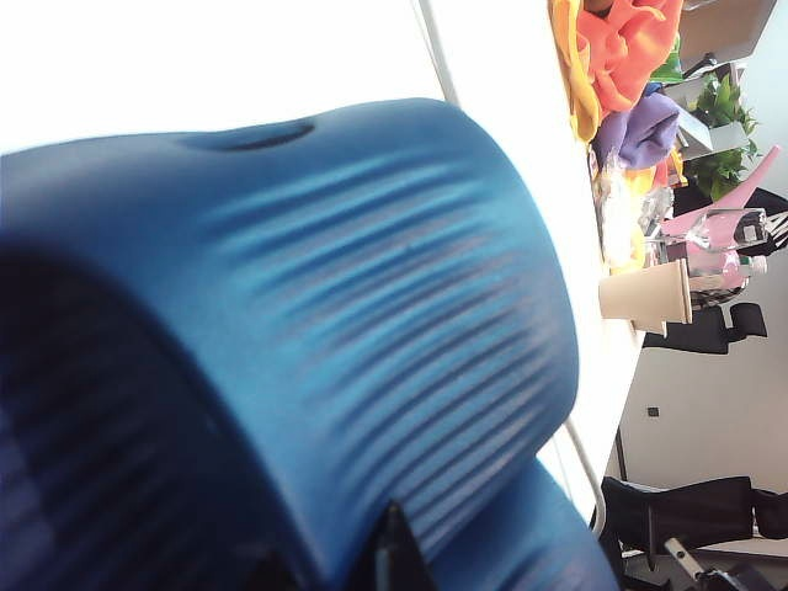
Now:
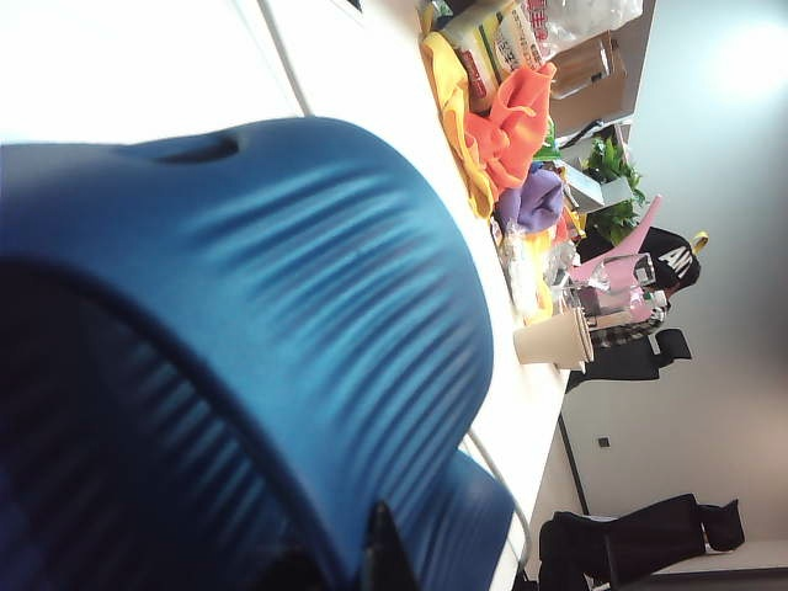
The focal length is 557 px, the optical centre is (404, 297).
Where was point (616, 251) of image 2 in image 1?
[719, 206]
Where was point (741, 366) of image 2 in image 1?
out of view
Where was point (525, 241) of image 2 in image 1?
[624, 179]
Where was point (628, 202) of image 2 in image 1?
[738, 152]
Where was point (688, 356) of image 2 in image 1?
[763, 333]
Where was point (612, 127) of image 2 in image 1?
[728, 66]
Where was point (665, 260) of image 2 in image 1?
[766, 223]
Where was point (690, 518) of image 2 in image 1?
[742, 501]
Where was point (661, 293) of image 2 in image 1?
[762, 259]
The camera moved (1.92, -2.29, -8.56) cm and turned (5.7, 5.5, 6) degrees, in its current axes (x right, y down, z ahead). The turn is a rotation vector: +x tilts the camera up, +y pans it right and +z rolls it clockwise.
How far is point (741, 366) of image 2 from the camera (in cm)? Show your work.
Match in image 1: out of view, so can't triangulate
Depth by eye: about 368.0 cm
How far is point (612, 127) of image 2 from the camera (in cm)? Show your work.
Match in image 1: (728, 66)
Lens distortion: small
With the camera's turn undone = (728, 66) rotated by (-5.7, -5.5, -6) degrees = (629, 111)
Disparity in x = 629 - 612 = 17 px
Pixels from centre = 629 - 404 = 225 px
Depth = (focal length * move right - pixels from centre * move ahead) / disparity = (557 * 1.92 - 225 * (-8.56)) / 17 = (1069.44 - (-1926)) / 17 = 2995.44 / 17 = 176.2 cm
